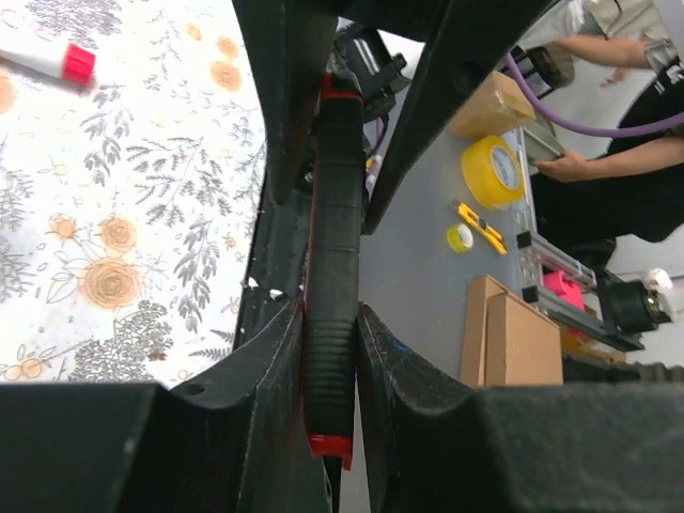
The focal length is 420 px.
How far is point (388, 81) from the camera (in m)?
0.391
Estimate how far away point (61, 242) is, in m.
0.311
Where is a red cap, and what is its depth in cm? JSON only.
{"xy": [79, 61], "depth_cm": 33.1}
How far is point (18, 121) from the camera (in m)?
0.317
